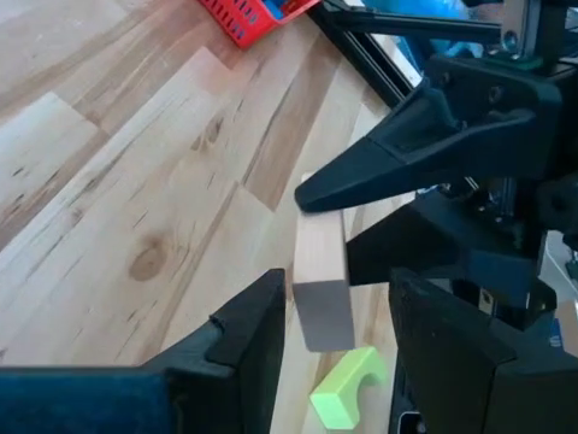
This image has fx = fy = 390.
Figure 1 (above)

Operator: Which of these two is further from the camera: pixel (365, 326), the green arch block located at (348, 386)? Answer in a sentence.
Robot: That's pixel (365, 326).
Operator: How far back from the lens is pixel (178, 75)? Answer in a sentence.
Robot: I'd estimate 327 mm.
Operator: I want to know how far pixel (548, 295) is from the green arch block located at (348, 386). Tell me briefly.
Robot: Straight line: 161 mm.
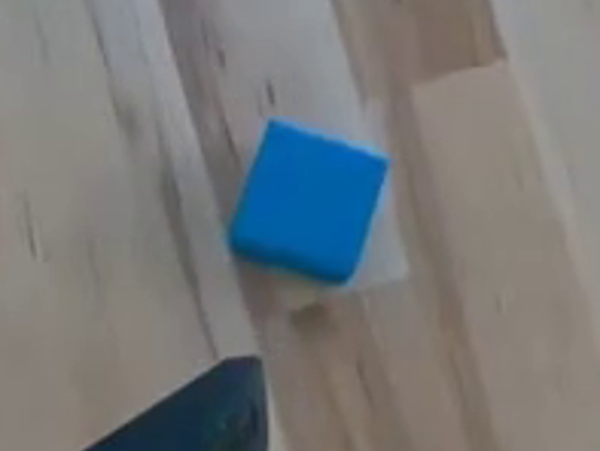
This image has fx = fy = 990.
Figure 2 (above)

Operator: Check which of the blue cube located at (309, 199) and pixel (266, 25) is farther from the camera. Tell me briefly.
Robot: Farther: pixel (266, 25)
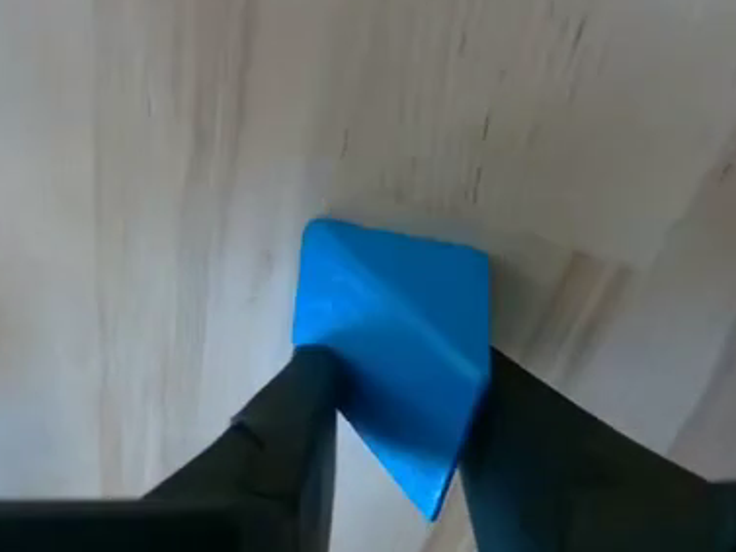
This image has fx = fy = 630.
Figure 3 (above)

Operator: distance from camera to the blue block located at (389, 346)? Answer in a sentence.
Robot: It's roughly 88 mm from the lens.
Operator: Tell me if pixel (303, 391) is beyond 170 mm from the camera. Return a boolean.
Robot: False
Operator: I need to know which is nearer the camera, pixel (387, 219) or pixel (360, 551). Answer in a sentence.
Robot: It looks like pixel (387, 219) is nearer.
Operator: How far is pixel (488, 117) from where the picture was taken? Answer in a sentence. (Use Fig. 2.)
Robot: I'd estimate 271 mm.
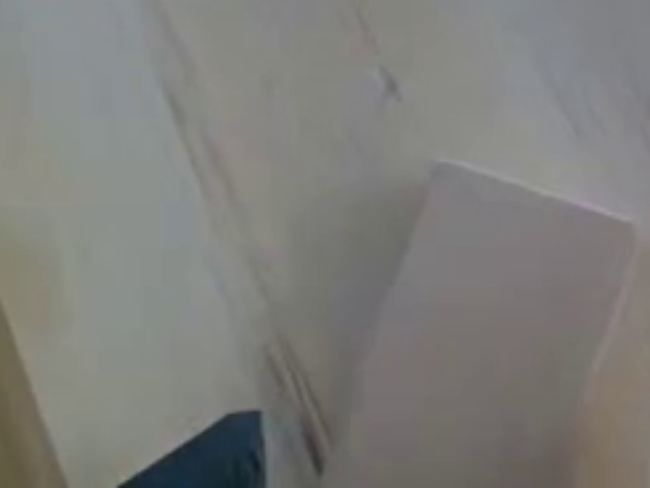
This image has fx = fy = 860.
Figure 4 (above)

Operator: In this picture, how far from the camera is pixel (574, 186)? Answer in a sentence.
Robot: It's roughly 125 mm from the lens.
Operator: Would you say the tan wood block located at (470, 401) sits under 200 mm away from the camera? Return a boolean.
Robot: True
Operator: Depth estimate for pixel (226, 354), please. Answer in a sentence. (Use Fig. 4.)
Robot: I'd estimate 137 mm.
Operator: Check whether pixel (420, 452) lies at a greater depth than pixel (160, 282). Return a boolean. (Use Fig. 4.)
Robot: False
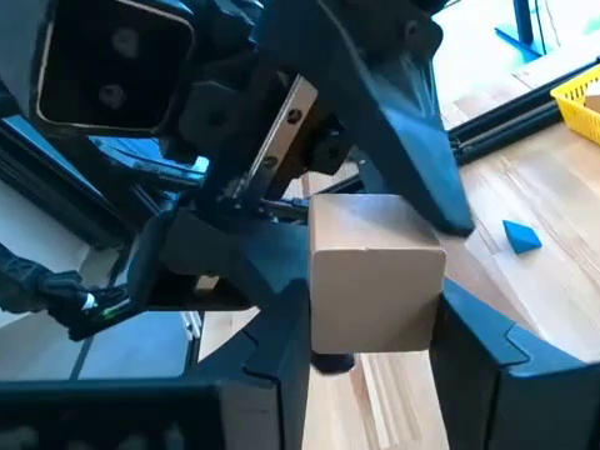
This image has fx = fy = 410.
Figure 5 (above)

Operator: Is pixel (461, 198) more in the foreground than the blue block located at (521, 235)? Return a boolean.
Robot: True
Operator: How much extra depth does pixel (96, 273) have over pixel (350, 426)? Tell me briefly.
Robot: 2590 mm.
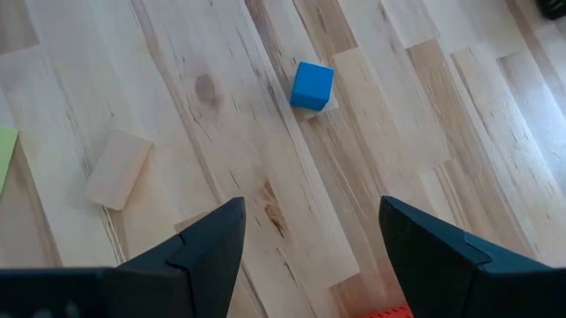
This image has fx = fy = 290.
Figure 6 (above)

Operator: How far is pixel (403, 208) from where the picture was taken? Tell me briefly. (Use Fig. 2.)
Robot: Maybe 266 mm.
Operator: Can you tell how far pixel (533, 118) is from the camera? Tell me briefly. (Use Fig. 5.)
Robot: Somewhere near 554 mm.
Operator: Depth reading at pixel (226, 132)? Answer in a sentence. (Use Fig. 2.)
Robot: I'd say 266 mm.
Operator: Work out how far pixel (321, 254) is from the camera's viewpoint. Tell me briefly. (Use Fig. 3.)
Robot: 93 mm from the camera.
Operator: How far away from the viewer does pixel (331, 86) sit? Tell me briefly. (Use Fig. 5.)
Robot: Looks like 109 mm.
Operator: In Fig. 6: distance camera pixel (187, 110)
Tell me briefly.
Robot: Roughly 256 mm from the viewpoint.
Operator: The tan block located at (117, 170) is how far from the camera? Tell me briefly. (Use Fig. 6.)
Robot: 229 mm.
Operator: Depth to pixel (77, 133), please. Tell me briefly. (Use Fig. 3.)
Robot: Roughly 93 mm from the viewpoint.
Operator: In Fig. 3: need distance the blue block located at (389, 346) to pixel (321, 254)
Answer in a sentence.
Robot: The distance is about 17 mm.
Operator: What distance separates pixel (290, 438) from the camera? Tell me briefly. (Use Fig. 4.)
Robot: Somewhere near 133 mm.
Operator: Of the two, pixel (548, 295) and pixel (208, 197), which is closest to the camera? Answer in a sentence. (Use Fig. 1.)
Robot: Pixel (548, 295) is closest.
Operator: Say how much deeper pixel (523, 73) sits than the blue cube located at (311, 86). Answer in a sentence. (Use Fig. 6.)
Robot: It's 61 mm deeper.
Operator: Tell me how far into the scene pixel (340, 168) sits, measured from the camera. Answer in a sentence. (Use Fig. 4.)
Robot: It's roughly 135 mm from the lens.
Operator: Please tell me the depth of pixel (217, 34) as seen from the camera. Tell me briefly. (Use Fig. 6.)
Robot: Approximately 269 mm.
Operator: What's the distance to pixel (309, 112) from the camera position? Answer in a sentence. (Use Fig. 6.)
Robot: I'd say 269 mm.
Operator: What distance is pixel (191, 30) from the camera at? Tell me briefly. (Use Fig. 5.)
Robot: 135 mm or so.
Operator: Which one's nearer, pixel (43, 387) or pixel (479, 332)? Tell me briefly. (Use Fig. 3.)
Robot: Pixel (479, 332).
